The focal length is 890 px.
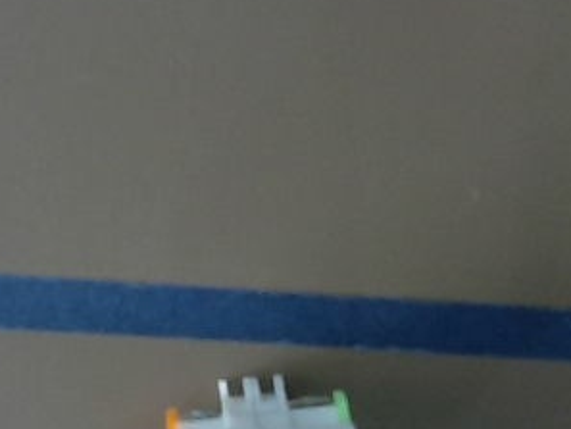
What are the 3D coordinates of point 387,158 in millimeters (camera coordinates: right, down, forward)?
(17, -9, 151)

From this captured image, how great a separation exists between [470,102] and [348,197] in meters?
0.03

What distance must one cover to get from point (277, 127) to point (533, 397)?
6.8cm

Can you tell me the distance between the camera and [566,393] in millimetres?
165

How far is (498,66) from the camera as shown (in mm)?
149

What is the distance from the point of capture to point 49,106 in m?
0.14

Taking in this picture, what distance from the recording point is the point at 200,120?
14.5 centimetres

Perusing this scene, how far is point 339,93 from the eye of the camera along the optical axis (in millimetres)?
147

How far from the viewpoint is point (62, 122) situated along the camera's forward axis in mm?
143

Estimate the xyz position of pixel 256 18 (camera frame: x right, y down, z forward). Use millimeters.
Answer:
(-5, -31, 143)

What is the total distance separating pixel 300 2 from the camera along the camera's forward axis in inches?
5.63

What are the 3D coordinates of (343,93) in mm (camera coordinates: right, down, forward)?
(9, -20, 147)

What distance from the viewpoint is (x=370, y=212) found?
0.15m

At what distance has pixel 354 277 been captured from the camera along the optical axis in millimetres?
155

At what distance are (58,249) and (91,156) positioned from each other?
0.055ft

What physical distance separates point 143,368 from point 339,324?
0.116ft

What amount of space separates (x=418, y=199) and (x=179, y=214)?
40 millimetres
